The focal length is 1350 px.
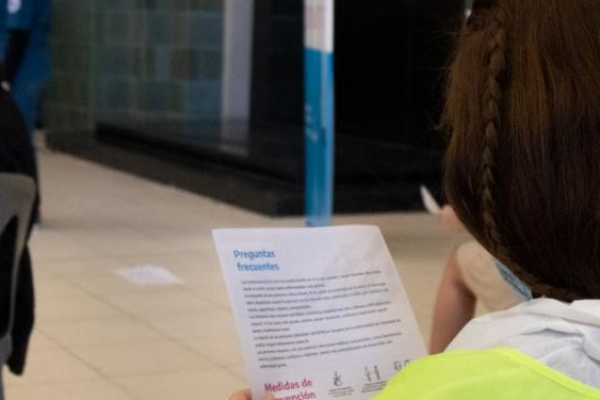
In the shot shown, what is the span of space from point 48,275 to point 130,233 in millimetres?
1191

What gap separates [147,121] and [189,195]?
2435 mm

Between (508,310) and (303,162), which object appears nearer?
(508,310)

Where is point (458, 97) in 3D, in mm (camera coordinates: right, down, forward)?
(128, -83, 1088)

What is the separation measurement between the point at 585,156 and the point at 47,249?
5652 mm

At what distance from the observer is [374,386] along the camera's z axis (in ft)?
4.20

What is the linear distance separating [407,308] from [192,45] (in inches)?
378

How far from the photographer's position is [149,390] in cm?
414

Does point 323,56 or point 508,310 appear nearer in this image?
point 508,310

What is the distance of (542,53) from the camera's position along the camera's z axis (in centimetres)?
104

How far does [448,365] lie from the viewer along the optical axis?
0.97 metres

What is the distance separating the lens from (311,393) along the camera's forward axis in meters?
1.26

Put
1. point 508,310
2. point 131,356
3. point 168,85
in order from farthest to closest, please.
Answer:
point 168,85 > point 131,356 > point 508,310

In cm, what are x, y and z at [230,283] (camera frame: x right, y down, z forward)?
(-6, 7, 122)

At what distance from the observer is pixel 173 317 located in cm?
514

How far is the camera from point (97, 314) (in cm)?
515

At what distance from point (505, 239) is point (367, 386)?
0.89 ft

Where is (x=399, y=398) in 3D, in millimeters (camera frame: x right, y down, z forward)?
(71, 141, 961)

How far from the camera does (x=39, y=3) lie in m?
7.00

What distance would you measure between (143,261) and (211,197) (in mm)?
2009

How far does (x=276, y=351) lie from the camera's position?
1237 millimetres

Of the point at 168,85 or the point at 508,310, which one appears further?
the point at 168,85

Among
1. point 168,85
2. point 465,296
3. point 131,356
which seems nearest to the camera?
point 465,296
